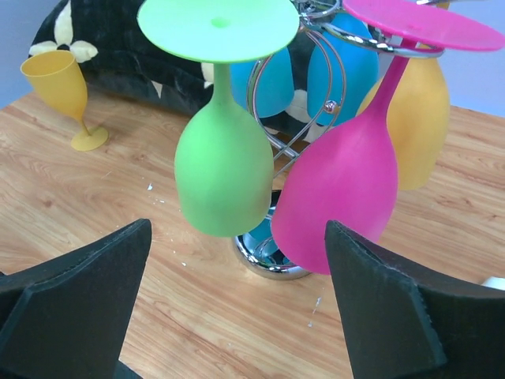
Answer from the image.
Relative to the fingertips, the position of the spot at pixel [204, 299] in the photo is lower.
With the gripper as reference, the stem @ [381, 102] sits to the right.
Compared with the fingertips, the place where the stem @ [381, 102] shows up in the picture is higher.
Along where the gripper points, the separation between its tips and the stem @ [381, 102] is 2.5 inches.
